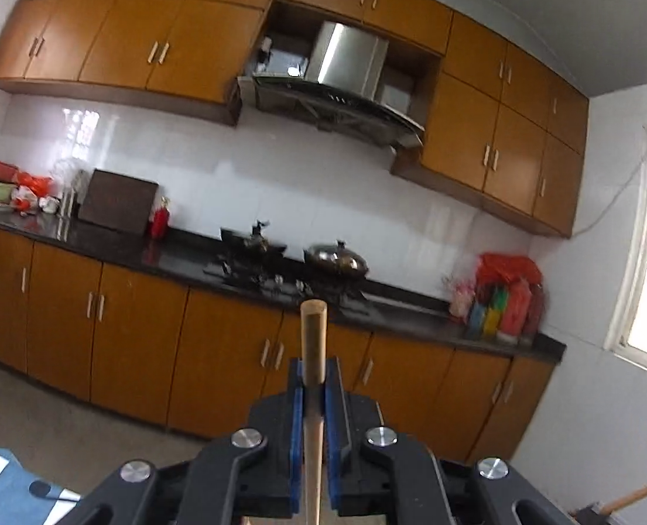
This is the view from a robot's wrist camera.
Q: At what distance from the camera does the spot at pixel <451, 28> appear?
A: 4.9 ft
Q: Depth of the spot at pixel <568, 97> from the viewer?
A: 5.5 ft
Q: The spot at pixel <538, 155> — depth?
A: 5.5 ft
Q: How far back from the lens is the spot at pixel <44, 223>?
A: 4.4 ft
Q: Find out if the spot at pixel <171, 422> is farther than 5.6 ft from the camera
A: nope
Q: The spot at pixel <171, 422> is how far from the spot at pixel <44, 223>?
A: 3.7 ft
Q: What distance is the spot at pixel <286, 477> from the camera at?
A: 0.2 ft
